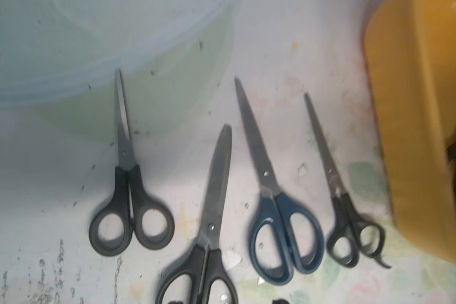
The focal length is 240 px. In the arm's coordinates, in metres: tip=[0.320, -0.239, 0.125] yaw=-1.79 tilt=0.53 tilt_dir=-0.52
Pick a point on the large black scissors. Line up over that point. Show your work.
Large black scissors: at (213, 198)
Spot straight below the gripper: (205, 235)
Offset right in the picture ≈ 0.007 m
Offset up in the picture ≈ 0.029 m
Picture right, in the arm's axes = (cos(yaw), sin(yaw)) = (cos(-1.79), sin(-1.79)) = (-0.217, -0.976)
Picture up, in the arm's axes = (-sin(yaw), cos(yaw)) = (0.976, -0.217)
Move = offset right × picture right + offset up × picture up = 0.007 × (-0.217, -0.976) + 0.029 × (0.976, -0.217) = (0.027, -0.013) m
New position = tip + move = (0.320, -0.239) + (0.027, -0.013) = (0.347, -0.252) m
Distance to move = √(0.027² + (-0.013)²) = 0.030 m
Lined up before the move (within 0.02 m)? 0.030 ≥ 0.02, so no
